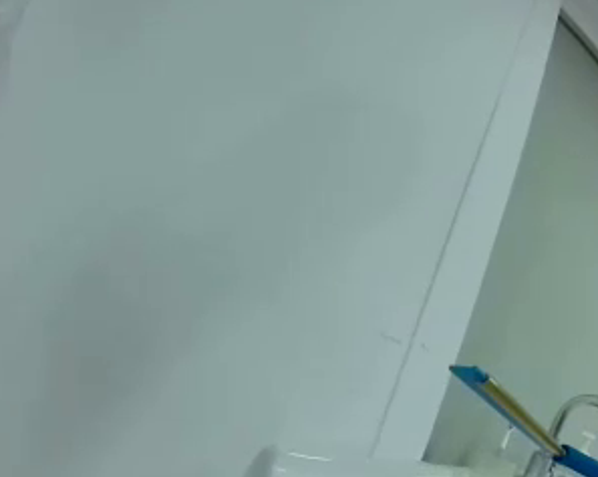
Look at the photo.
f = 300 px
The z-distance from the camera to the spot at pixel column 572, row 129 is 75.4 cm.
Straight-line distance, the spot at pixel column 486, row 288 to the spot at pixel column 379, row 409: 39.8 cm.
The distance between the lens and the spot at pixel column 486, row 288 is 59.2 cm.
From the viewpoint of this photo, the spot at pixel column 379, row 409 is 39.1 cm away.
